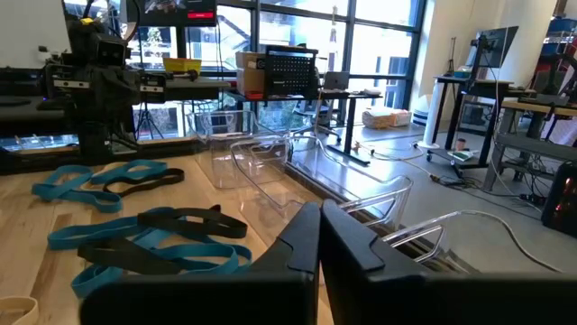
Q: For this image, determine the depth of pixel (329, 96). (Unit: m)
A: Pixel (329, 96) sits about 2.845 meters away.
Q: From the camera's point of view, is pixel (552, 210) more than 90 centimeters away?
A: Yes
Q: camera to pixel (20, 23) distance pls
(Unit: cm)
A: Depth: 225.6 centimeters.
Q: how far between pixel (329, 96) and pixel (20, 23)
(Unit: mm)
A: Roughly 2579 millimeters in a straight line.
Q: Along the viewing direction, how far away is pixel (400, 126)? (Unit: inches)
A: That's 208.6 inches.
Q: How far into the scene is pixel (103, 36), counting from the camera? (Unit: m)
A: Looks like 0.491 meters.
